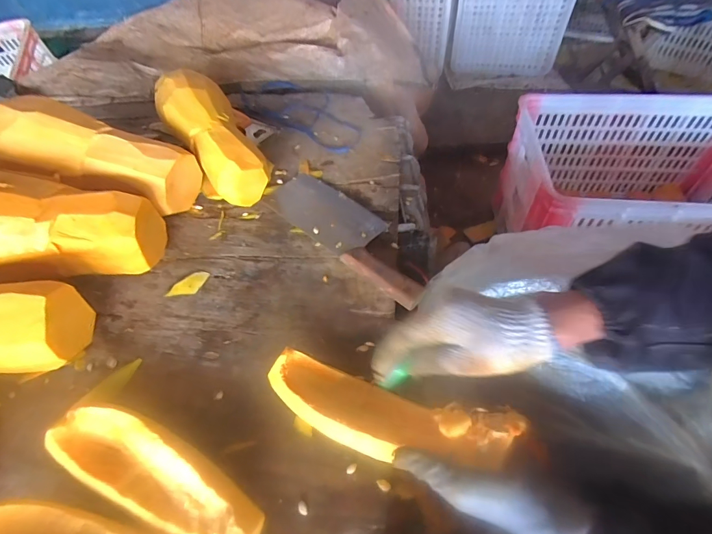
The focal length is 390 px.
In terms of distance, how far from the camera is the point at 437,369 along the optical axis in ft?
1.077

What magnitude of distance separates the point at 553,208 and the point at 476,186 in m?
0.465

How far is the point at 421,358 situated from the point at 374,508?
0.163 m

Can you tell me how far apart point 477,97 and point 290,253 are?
1.082m

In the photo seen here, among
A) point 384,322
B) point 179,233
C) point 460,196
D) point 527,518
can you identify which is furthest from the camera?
point 460,196

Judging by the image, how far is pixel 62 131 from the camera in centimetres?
54.0

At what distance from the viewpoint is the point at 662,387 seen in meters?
0.343

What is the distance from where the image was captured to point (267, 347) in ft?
1.542

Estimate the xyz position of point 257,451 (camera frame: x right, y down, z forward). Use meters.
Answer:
(-0.102, 0.190, 0.400)

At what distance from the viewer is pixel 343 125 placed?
73.3 cm

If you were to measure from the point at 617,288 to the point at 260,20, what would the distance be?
0.992 metres

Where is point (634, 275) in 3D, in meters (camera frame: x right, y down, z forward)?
(0.218, 0.007, 0.302)

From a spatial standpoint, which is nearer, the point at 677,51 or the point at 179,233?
the point at 179,233

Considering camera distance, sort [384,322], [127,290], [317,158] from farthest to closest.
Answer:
[317,158] > [127,290] > [384,322]

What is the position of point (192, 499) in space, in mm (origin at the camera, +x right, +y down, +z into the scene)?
(-151, 216, 358)

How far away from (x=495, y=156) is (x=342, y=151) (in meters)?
0.663

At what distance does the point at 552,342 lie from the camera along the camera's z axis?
30.3cm

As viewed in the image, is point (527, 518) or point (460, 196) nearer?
point (527, 518)

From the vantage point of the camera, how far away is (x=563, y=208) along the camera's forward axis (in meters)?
0.671

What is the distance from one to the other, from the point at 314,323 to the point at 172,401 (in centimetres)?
18.0

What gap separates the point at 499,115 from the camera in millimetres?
1274

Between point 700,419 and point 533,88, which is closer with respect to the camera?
point 700,419

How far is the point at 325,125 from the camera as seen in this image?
28.84 inches
